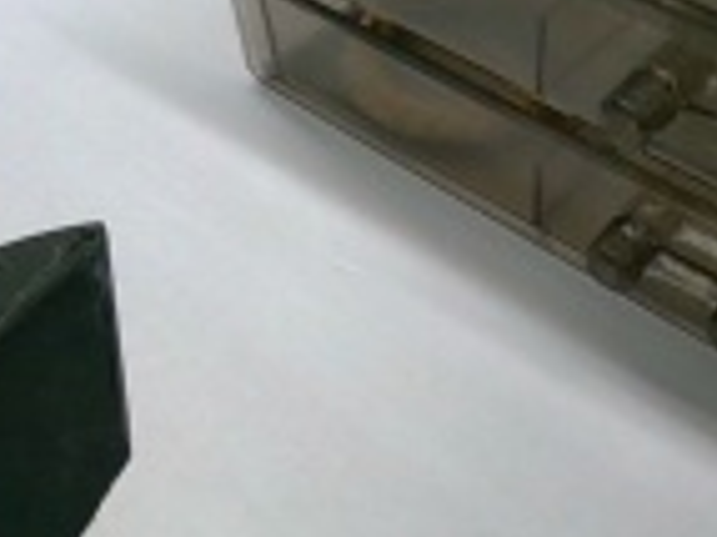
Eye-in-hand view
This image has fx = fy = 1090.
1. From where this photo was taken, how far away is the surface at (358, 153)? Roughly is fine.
Roughly 24 cm
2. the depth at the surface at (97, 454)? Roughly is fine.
Roughly 9 cm
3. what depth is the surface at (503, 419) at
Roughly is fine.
Roughly 19 cm
